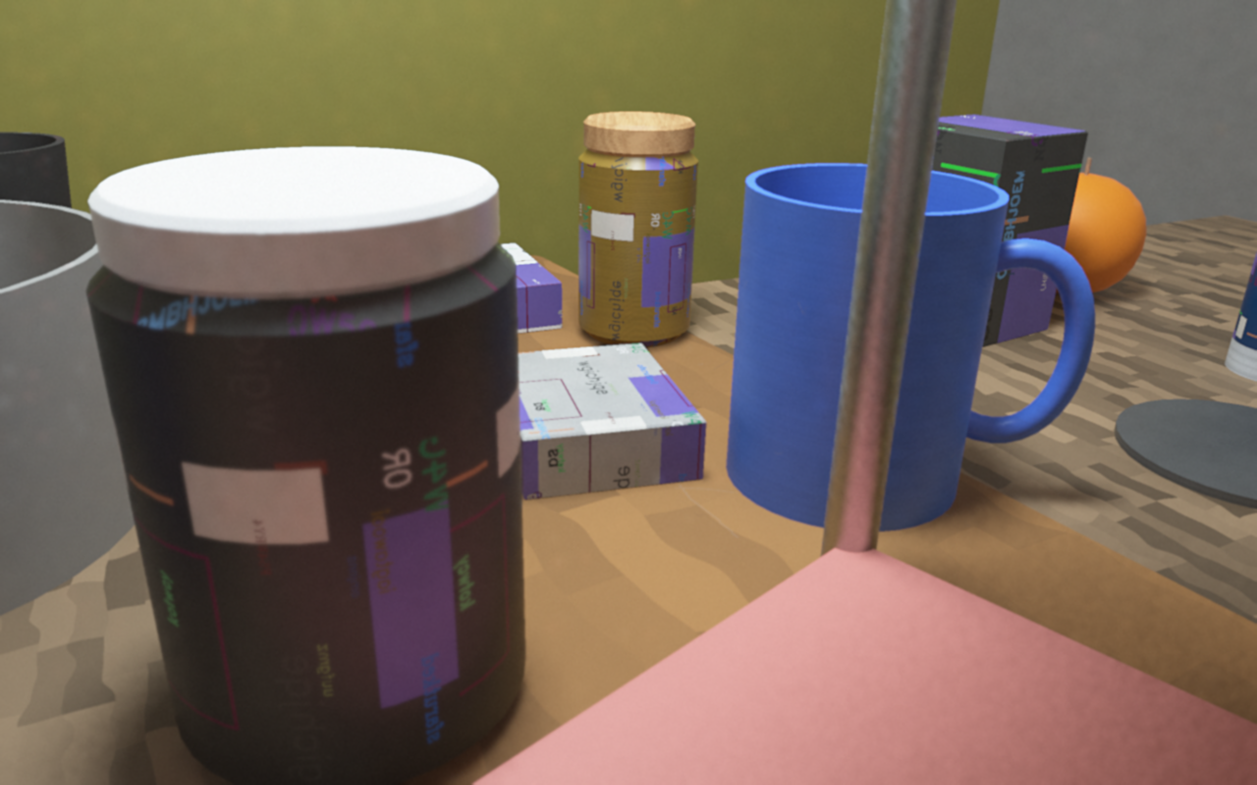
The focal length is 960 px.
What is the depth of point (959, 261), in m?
0.305
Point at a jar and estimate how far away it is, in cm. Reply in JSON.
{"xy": [636, 227], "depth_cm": 47.2}
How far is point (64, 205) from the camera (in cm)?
41.1
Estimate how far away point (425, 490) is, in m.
0.198
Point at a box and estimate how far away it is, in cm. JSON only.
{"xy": [604, 423], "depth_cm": 35.6}
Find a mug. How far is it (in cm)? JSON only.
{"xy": [940, 350], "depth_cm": 31.6}
